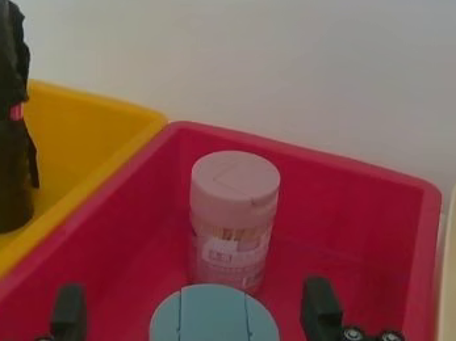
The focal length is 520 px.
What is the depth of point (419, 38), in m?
0.361
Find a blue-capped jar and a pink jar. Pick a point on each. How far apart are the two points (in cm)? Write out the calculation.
Blue-capped jar: pixel (212, 339), depth ~ 19.3 cm
Pink jar: pixel (231, 219), depth ~ 28.0 cm
Gap across the image ~ 4.2 cm
Depth gap = 28.0 - 19.3 = 8.7 cm
Distance = sqrt(gap across the image**2 + depth gap**2) = sqrt(4.2**2 + 8.7**2) = 9.7 cm
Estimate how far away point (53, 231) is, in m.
0.266
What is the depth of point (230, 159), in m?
0.303
